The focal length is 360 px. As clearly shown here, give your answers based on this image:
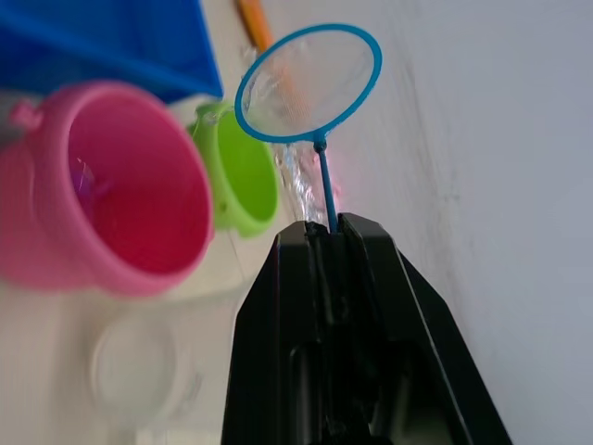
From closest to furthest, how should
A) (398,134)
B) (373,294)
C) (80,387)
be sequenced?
(373,294), (80,387), (398,134)

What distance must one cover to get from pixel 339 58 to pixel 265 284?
160mm

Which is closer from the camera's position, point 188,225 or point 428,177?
point 188,225

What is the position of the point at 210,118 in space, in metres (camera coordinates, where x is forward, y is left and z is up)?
(0.300, 0.071, 0.085)

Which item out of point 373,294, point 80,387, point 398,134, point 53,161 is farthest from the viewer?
point 398,134

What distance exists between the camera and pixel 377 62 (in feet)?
0.57

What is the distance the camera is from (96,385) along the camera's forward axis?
0.729 feet

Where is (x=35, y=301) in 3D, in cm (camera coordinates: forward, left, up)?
(19.9, 14.5, -4.5)

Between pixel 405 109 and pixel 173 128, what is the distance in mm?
633

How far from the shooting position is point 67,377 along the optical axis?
21.0cm

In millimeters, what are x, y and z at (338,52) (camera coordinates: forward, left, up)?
(191, -22, 89)

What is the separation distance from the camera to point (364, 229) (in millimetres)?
76

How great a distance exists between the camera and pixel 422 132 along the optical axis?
0.75 meters

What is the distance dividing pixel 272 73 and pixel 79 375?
8.33 inches

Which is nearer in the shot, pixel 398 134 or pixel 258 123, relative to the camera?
pixel 258 123

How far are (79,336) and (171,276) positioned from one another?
0.268 ft

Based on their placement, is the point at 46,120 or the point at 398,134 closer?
the point at 46,120

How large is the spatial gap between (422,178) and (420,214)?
0.259 feet

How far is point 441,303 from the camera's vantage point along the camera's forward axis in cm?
6.4

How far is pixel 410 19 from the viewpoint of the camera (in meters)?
0.71

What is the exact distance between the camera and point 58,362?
0.21 metres

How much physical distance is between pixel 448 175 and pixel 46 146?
0.74 metres

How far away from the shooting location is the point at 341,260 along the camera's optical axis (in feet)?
0.24
